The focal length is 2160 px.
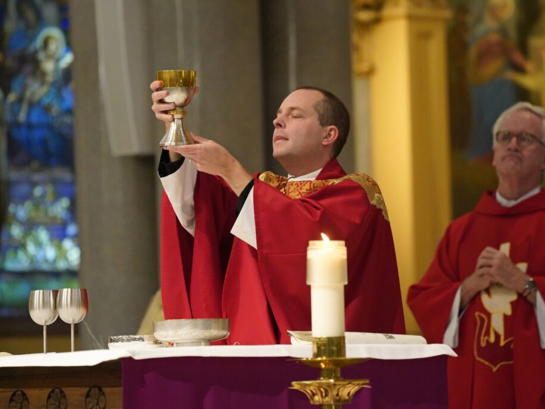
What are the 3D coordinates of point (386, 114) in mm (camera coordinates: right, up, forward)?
(925, 732, 17530)

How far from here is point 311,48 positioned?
1383 cm

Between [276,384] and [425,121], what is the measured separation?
11737 mm

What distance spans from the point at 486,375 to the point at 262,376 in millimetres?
5884

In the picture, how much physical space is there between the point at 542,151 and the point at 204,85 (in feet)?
6.91

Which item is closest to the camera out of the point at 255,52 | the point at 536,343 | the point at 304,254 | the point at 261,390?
the point at 261,390

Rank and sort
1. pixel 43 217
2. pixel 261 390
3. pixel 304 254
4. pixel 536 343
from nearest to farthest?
pixel 261 390, pixel 304 254, pixel 536 343, pixel 43 217

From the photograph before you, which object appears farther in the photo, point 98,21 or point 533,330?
point 98,21

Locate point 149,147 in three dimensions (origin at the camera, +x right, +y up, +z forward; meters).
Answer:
(-0.79, 0.37, 13.98)

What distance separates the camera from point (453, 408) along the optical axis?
11904 millimetres

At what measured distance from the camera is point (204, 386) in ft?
19.2

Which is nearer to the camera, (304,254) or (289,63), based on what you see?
(304,254)

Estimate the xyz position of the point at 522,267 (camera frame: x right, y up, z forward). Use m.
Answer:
(1.37, -0.34, 11.88)

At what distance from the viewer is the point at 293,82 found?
540 inches

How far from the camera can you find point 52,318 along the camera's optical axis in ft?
22.9

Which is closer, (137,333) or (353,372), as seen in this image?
(353,372)

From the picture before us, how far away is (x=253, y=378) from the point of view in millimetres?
5891

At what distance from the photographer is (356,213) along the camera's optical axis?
26.2 ft

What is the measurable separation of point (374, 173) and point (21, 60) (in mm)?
9562

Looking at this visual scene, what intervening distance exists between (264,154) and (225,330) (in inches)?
285

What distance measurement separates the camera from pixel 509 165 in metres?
12.3

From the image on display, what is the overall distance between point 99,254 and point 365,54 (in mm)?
4041

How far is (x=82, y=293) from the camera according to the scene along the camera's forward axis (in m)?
6.96
